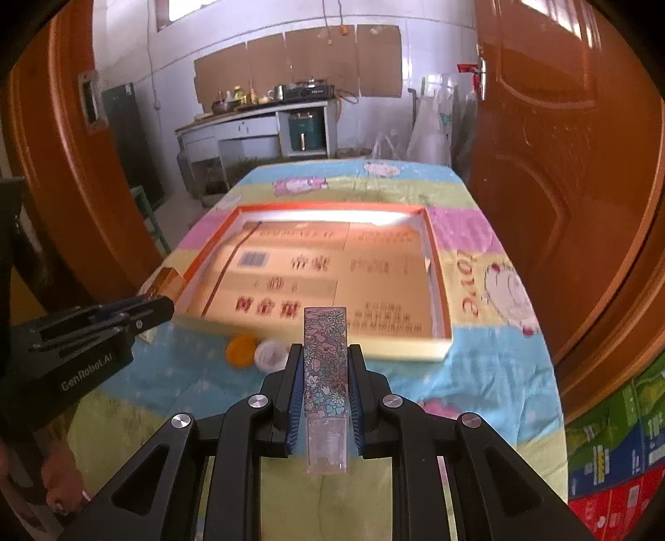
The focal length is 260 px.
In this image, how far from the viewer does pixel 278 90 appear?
1592 millimetres

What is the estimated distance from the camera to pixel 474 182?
35.05 inches

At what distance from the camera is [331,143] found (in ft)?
5.288

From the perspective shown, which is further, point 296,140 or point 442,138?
point 296,140

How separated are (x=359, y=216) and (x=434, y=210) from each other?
14.4cm

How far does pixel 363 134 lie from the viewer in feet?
5.867

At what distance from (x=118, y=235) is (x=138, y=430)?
0.263m

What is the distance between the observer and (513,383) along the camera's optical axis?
18.3 centimetres

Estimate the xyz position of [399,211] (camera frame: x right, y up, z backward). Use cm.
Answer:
(10.5, 10.8, -35.6)

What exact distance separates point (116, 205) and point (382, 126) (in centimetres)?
199.3

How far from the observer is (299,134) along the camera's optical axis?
61.96 inches

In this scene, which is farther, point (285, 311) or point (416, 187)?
point (416, 187)

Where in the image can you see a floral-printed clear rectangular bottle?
(325, 375)

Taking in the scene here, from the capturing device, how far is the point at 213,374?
223 mm

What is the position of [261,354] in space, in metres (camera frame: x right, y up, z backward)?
(-0.061, -0.063, -0.224)

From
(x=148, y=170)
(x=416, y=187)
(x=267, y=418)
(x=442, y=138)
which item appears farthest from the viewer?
(x=148, y=170)

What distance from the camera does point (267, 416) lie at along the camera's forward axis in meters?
0.074

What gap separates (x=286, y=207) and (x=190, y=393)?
0.974ft
